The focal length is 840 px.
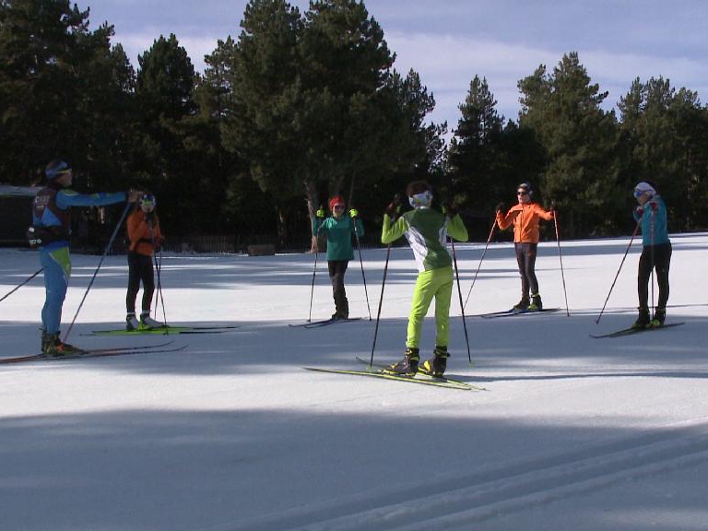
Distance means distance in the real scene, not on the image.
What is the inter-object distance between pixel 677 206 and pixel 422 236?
76.3m

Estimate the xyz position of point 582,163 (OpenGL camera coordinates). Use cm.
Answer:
(1718, 768, -6377)

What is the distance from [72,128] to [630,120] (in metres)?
54.7

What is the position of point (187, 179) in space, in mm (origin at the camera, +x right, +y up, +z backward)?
(-9686, 5018, -48265)

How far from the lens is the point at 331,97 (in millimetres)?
39677

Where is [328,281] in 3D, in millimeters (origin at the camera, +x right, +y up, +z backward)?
(-559, -354, -18336)

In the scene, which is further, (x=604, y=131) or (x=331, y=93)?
(x=604, y=131)

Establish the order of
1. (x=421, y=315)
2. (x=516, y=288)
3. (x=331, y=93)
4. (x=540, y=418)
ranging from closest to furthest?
(x=540, y=418) → (x=421, y=315) → (x=516, y=288) → (x=331, y=93)

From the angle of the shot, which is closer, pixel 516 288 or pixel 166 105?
pixel 516 288

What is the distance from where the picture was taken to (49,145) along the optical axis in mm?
41924

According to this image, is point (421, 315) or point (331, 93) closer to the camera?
point (421, 315)

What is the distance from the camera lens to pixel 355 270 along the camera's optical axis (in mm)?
22333

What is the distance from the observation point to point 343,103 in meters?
40.6

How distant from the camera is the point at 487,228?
65423 mm

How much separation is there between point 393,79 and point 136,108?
15.9 meters

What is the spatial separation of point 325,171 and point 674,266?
22581mm

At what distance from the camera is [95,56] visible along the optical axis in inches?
1801

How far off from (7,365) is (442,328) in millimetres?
4145

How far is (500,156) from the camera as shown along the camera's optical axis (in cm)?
6260

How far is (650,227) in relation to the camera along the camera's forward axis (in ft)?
32.7

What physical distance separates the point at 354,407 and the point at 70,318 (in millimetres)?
7623

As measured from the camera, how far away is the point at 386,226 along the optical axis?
7217 millimetres

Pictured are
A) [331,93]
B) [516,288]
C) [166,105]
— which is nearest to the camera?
[516,288]
